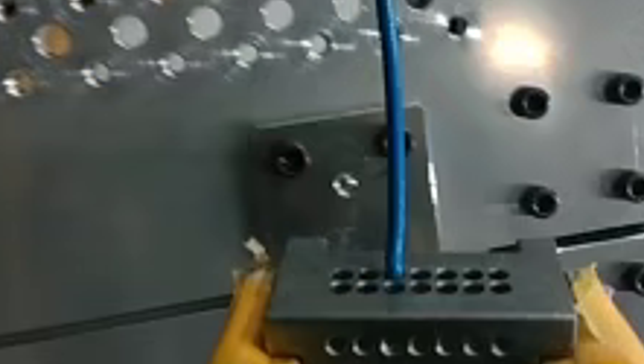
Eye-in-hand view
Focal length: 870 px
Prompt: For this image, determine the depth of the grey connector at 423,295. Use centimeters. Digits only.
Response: 11.9

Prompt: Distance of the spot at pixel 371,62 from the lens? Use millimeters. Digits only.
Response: 250

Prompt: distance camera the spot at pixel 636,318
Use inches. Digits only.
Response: 10.6

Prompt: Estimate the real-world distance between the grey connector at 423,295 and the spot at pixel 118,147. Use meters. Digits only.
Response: 0.149

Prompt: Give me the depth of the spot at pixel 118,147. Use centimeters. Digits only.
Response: 24.8

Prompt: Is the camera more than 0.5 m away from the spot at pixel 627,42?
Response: no

